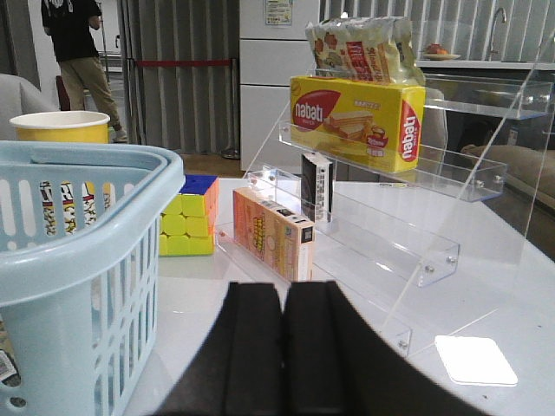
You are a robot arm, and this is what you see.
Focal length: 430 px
Q: A hand sweeping in sideways from the left side of the frame would come level with which one first, the colour cube @ (192, 221) or the dark upright pack?
1) the colour cube
2) the dark upright pack
A: 1
Q: Which side edge of the image does the dark upright pack manage to be nearer to than the colour cube @ (192, 221), right or left?
1) left
2) right
A: 2
